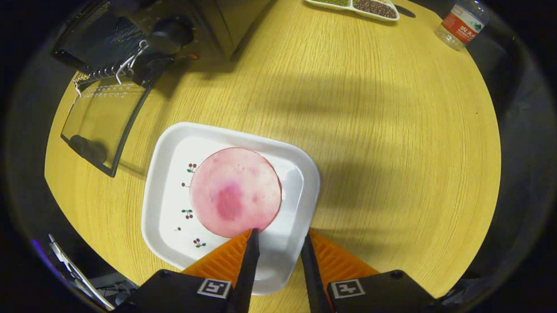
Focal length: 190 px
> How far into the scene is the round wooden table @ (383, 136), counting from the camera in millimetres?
Estimated at 138 millimeters.
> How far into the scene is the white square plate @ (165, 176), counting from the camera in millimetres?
Estimated at 150 millimeters.
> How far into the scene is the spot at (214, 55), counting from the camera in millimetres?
Estimated at 155 millimeters.
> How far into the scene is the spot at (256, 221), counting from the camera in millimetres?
Estimated at 137 millimeters.
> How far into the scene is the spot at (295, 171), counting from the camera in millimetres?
Estimated at 141 millimeters.
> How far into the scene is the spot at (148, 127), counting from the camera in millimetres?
Estimated at 170 millimeters.
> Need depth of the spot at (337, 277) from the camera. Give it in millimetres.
Roughly 73 millimeters from the viewpoint.
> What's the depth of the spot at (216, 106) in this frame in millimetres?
About 163 millimeters.
